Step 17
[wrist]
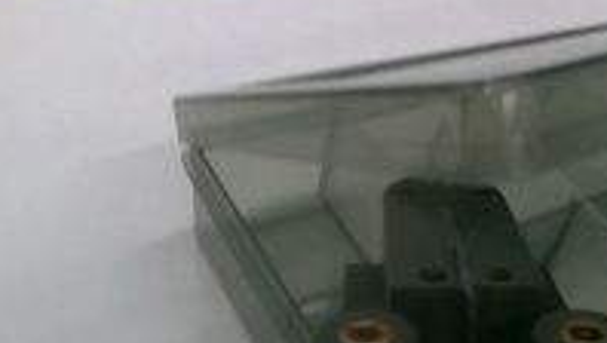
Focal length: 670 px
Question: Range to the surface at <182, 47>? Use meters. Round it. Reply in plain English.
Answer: Its depth is about 0.30 m.

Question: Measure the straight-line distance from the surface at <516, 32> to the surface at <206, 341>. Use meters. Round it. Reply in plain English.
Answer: ~0.25 m

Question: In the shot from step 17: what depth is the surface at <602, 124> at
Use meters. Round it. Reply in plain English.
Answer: I'd say 0.08 m.

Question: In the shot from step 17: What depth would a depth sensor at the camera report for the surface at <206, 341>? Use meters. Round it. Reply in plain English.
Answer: It's about 0.19 m away.

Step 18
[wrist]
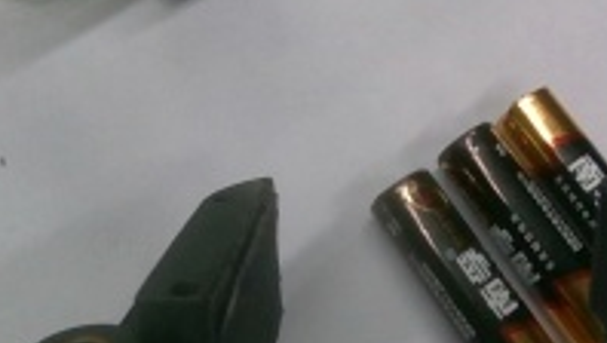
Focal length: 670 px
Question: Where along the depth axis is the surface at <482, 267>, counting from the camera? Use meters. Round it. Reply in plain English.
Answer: 0.12 m, roughly.

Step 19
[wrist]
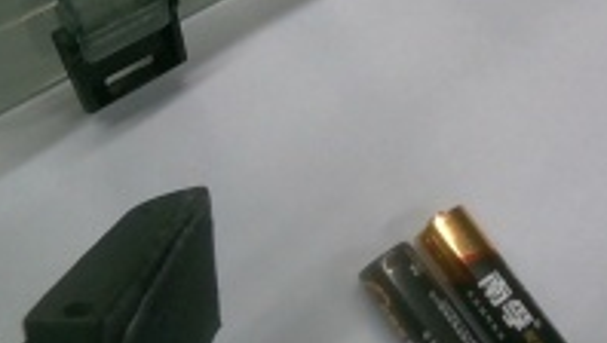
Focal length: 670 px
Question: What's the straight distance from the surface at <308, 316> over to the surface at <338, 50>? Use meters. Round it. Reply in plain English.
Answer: Roughly 0.07 m.

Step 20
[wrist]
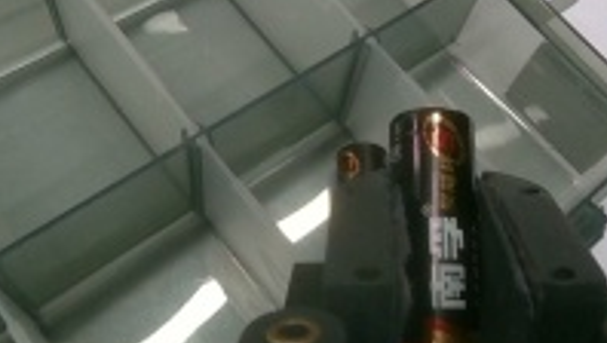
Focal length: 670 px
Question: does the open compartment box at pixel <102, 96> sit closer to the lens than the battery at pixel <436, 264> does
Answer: no

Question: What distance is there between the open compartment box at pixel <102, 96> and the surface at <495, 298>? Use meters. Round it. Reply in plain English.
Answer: Looks like 0.14 m.

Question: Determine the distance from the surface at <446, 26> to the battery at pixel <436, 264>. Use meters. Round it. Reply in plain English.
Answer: Looks like 0.11 m.

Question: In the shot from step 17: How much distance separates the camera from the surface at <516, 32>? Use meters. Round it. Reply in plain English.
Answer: The camera is 0.35 m from the surface at <516, 32>.

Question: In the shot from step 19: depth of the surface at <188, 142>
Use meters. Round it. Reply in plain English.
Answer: Roughly 0.17 m.

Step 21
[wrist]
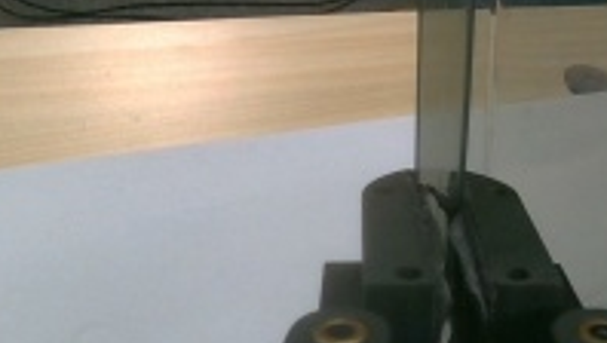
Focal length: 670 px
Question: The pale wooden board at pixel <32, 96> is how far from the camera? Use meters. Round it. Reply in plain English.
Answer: That's 0.27 m.

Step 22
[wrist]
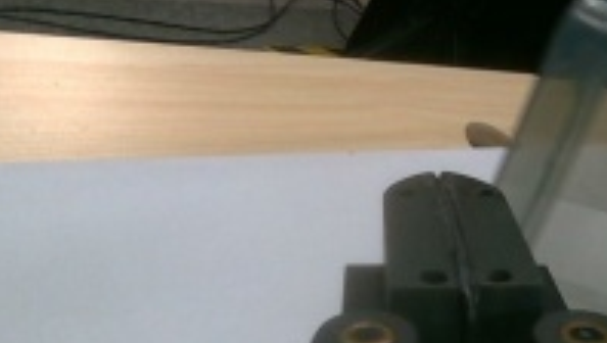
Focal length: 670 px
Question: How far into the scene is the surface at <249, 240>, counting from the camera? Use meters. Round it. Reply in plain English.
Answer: About 0.26 m.

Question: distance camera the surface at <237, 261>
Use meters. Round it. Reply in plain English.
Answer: Its depth is about 0.25 m.

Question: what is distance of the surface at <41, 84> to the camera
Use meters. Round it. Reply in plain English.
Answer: Looks like 0.30 m.

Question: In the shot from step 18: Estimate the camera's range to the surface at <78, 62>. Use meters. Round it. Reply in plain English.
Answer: Roughly 0.14 m.

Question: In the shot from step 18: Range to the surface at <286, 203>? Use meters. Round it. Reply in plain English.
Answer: Approximately 0.14 m.

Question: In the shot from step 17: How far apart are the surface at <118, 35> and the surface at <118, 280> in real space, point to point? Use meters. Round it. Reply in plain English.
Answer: They're about 0.13 m apart.

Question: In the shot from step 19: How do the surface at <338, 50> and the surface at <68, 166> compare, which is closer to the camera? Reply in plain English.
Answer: The surface at <68, 166>, it seems.

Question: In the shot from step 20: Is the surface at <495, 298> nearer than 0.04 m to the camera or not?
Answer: no

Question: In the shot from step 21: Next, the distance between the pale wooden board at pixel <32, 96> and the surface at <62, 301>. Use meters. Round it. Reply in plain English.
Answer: Somewhere around 0.11 m.

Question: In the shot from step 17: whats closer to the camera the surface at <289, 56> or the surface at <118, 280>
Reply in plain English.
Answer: Going with the surface at <118, 280>.

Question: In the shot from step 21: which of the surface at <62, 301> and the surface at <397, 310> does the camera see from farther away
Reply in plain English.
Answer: That's the surface at <62, 301>.

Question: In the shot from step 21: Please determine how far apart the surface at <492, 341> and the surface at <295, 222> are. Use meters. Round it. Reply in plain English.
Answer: That's roughly 0.16 m.

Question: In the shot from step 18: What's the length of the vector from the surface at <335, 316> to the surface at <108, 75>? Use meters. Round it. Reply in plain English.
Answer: It's about 0.07 m.

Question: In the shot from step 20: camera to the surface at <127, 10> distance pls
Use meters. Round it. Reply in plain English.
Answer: About 0.20 m.

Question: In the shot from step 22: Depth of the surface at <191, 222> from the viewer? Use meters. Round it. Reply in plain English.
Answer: Close to 0.25 m.

